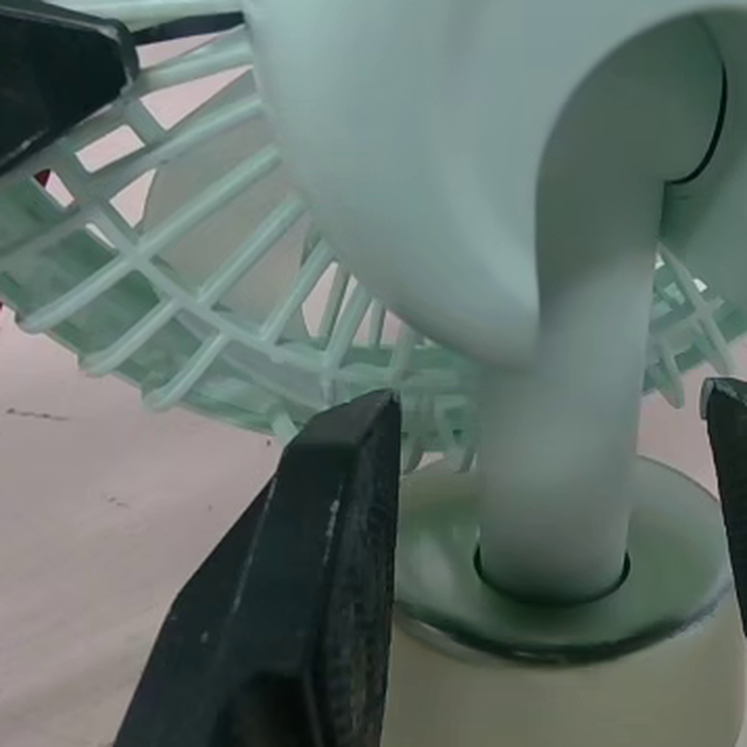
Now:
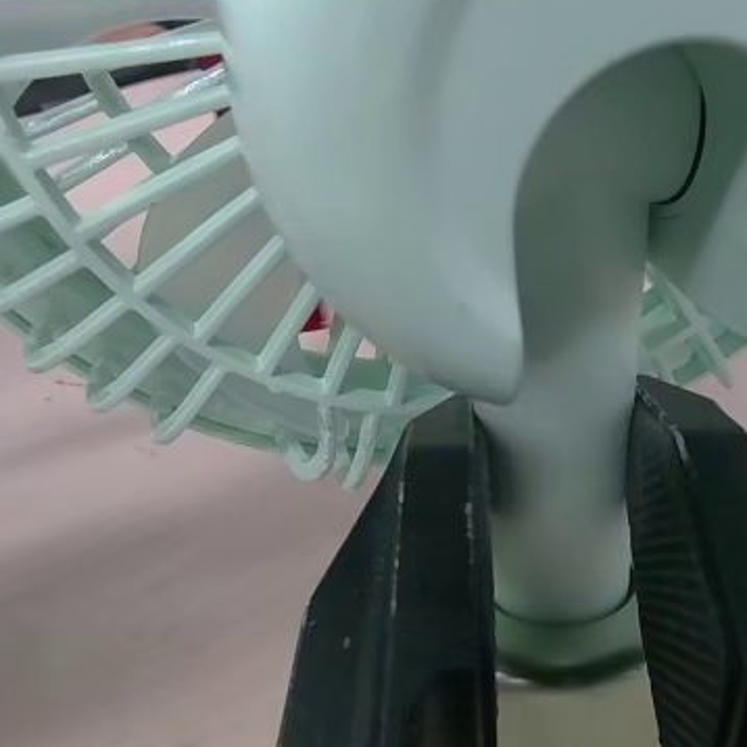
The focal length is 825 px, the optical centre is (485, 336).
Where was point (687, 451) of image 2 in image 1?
on the gripper
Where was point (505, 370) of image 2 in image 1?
moved
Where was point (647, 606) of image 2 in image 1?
on the gripper
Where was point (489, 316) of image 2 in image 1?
moved
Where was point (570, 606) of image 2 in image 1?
moved
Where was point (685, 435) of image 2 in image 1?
on the gripper
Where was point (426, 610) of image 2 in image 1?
on the gripper
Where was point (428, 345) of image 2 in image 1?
moved
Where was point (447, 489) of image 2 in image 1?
on the gripper
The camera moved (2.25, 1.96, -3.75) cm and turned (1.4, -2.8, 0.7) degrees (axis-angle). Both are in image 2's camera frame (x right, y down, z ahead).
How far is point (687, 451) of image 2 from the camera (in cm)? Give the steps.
In image 1: it moves with the camera, so can't triangulate
Depth ≈ 7.0 cm
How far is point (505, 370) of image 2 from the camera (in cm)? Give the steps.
In image 1: it moved, so can't triangulate
Depth ≈ 6.2 cm
